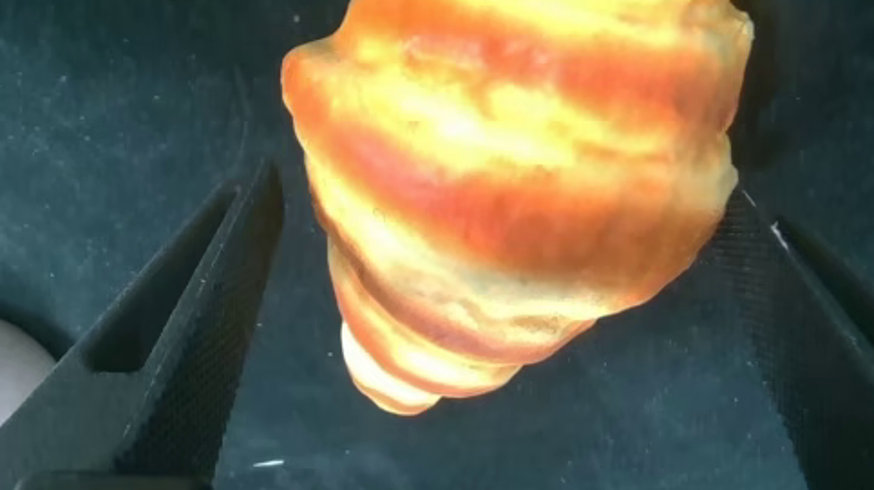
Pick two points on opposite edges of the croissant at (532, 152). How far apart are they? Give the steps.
Actual span ≈ 7.1 cm
Edges: (304, 152), (730, 152)
Span in the image = 730 - 304 = 426 px
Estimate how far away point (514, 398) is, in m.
0.180
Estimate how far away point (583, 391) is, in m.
0.175
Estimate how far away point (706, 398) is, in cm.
16.9
